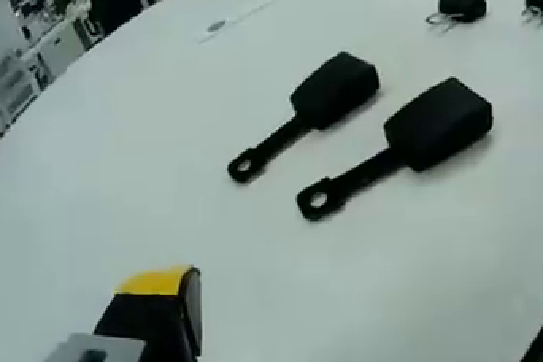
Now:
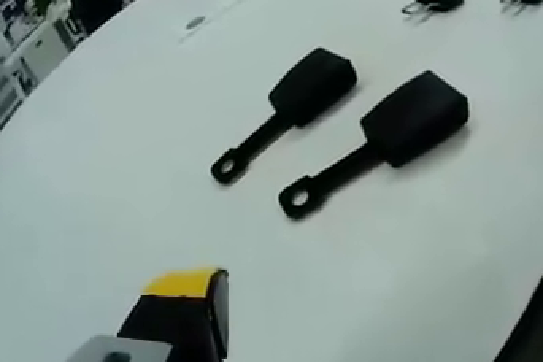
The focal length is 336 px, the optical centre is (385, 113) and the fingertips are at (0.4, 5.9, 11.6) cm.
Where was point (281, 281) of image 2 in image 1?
[293, 282]
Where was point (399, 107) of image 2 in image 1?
[422, 112]
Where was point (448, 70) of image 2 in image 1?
[472, 78]
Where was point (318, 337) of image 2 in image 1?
[327, 339]
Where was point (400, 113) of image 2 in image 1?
[424, 118]
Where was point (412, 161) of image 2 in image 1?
[434, 166]
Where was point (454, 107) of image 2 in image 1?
[479, 113]
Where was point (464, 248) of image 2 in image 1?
[483, 255]
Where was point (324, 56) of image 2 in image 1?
[348, 60]
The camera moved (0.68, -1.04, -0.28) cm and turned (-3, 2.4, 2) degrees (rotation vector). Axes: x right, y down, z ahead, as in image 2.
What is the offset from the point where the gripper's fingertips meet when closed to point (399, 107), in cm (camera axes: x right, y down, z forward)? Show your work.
In image 1: (422, 112)
Lens distortion: small
With the camera's turn undone = (422, 112) rotated by (3, -2.4, -2) degrees = (407, 93)
Parallax in y = 93 - 107 = -14 px
Pixels from centre = 93 - 113 = -20 px
Depth = (focal length * move down - pixels from centre * move ahead) / parallax = (336 * (-1.04) - (-20) * (-0.28)) / (-14) = (-349.44 - 5.6) / (-14) = -355.04 / (-14) = 25.4 cm
Right of the camera = (x - centre x) * depth / focal length = (399 - 385) * 25.4 / 336 = 1.1 cm
Down from the camera = (y - centre y) * depth / focal length = (107 - 113) * 25.4 / 336 = -0.5 cm
From the fingertips = (right, down, depth) - fingertips = (1.1, -0.5, 25.4) - (0.4, 5.9, 11.6) = (0.7, -6.4, 13.8) cm
Is that point where the fingertips would close? no
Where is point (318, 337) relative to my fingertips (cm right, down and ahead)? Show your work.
In image 1: (327, 339)
Lens distortion: significant, but it mostly cancels in the depth
With the camera's turn undone = (327, 339) rotated by (3, -2.4, -2) degrees = (322, 318)
Parallax in y = 318 - 337 = -19 px
Pixels from centre = 318 - 113 = 205 px
Depth = (focal length * move down - pixels from centre * move ahead) / parallax = (336 * (-1.04) - 205 * (-0.28)) / (-19) = (-349.44 - (-57.4)) / (-19) = -292.04 / (-19) = 15.4 cm
Right of the camera: about -3.8 cm
Down from the camera: about 12.5 cm
From the fingertips = (right, down, depth) - fingertips = (-3.8, 12.5, 15.4) - (0.4, 5.9, 11.6) = (-4.2, 6.6, 3.8) cm
Is that point where the fingertips would close? no
